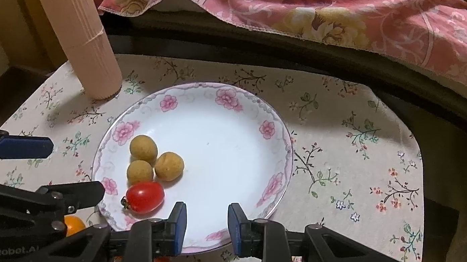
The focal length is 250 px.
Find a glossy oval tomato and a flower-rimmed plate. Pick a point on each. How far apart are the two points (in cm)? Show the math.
Glossy oval tomato: at (143, 197), depth ≈ 19.9 cm
Flower-rimmed plate: at (232, 142), depth ≈ 24.8 cm
Difference in the image plane ≈ 9.0 cm
Depth difference = 24.8 - 19.9 = 4.9 cm
Straight-line distance = sqrt(difference in the image plane^2 + depth difference^2) = sqrt(9.0^2 + 4.9^2) = 10.2 cm
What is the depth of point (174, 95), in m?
0.27
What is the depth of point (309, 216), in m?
0.20
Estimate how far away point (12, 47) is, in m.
0.68
